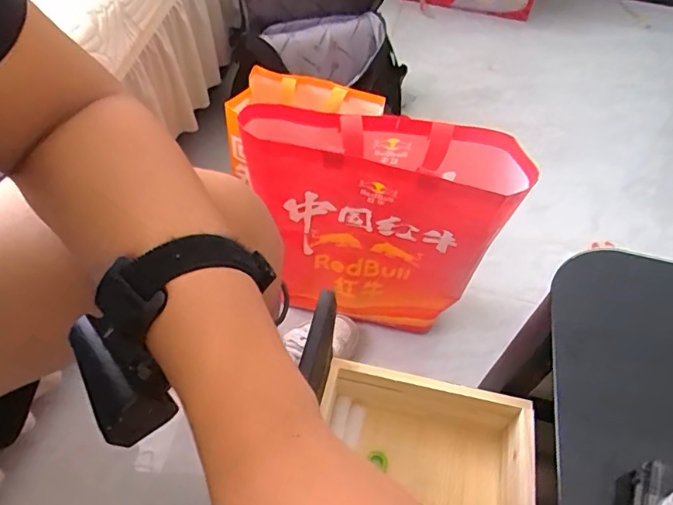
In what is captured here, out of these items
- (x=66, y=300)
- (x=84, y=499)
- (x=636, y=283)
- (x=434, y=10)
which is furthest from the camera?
(x=434, y=10)

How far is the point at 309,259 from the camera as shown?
2.642 ft

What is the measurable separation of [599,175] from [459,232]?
0.676m

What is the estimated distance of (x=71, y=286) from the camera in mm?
312

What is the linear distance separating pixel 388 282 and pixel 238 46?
65.8 cm

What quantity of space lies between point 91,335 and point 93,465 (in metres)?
0.588

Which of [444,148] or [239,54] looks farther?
[239,54]

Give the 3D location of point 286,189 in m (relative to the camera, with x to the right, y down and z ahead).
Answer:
(-0.064, -0.080, 0.633)

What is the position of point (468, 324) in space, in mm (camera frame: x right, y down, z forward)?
(241, 132, 909)

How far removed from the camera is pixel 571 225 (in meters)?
1.118

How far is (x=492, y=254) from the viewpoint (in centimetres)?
105.1

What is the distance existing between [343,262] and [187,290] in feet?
1.932

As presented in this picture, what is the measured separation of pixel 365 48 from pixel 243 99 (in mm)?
458

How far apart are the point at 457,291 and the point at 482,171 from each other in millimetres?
257

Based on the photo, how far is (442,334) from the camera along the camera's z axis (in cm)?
90.4

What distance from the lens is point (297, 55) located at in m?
1.109

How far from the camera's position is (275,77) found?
900mm

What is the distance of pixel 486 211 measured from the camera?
571 millimetres

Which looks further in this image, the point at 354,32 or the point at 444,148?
the point at 354,32

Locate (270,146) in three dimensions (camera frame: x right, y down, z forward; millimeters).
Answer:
(-74, -120, 564)

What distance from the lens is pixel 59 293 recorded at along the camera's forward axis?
1.032 ft

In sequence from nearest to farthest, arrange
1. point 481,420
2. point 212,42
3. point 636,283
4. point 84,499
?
point 636,283 → point 481,420 → point 84,499 → point 212,42

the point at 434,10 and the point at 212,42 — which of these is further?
the point at 434,10
